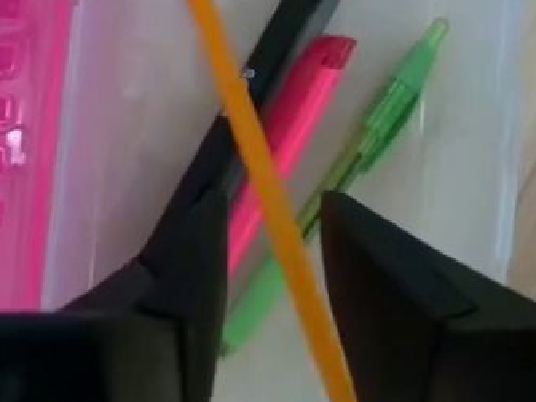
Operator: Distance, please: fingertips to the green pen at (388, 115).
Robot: 3.3 in
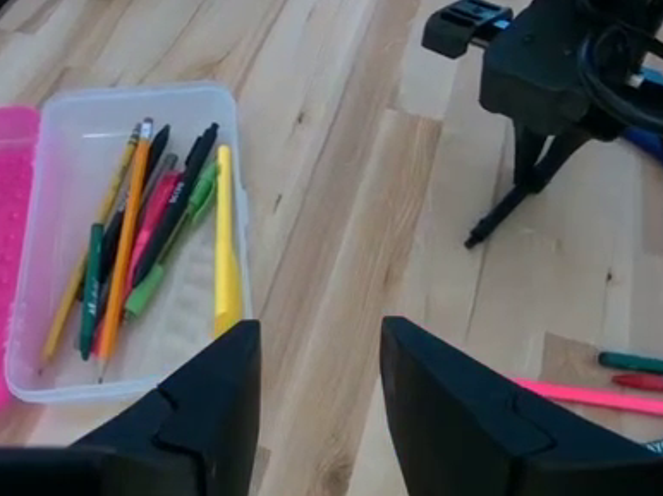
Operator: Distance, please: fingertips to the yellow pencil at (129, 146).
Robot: 12.5 in
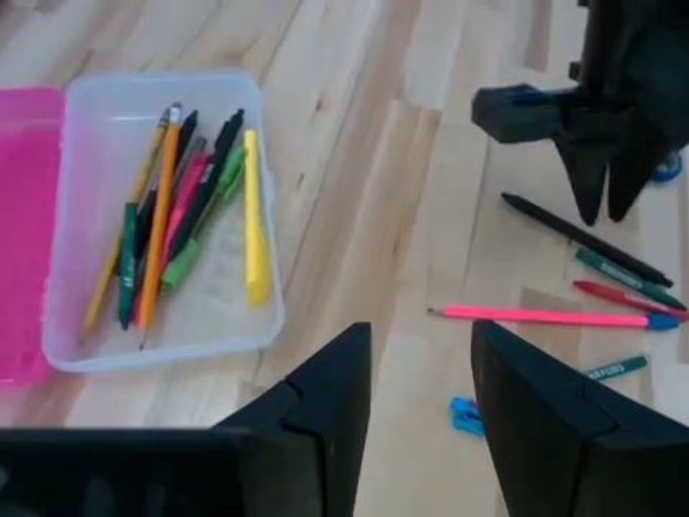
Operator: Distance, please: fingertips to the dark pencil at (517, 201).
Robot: 11.2 in
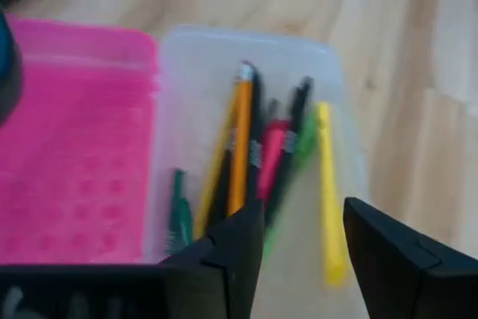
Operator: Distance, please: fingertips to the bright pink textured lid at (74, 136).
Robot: 6.9 in
